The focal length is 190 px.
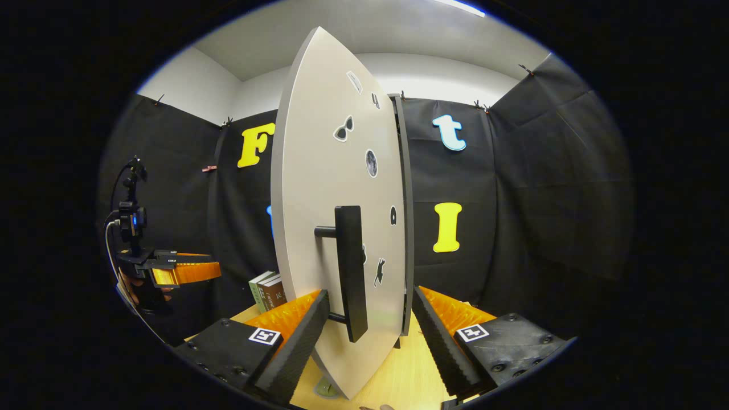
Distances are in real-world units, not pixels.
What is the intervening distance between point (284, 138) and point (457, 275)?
3.708ft

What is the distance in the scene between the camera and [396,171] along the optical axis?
0.413m

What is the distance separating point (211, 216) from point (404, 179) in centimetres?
115.9

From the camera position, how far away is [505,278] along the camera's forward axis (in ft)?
2.523

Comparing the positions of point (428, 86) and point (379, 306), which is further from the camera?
point (428, 86)

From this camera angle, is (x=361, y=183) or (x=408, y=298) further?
(x=408, y=298)

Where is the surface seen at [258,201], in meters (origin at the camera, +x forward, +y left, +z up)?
(0.859, 0.574, 0.048)

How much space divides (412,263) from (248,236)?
2.911ft

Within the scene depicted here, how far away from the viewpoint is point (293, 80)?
13.3 centimetres

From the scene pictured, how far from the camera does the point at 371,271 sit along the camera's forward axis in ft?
0.882

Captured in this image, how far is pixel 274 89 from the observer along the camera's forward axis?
960mm

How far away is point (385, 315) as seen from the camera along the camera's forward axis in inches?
12.98

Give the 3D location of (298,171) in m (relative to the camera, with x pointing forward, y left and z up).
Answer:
(0.150, 0.059, 0.039)

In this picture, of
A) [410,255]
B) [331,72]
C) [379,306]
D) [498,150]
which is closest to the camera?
[331,72]

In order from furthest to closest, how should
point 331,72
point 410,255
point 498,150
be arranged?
point 498,150 > point 410,255 > point 331,72

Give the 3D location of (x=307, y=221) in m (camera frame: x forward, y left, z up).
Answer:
(0.158, 0.052, -0.012)

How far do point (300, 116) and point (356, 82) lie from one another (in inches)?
7.86

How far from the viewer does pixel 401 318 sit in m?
0.443

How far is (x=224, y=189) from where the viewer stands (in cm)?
87.7

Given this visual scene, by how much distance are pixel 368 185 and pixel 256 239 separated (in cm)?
86.9

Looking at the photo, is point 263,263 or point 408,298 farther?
point 263,263

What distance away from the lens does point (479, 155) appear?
90.7 centimetres

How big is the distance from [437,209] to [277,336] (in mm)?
974
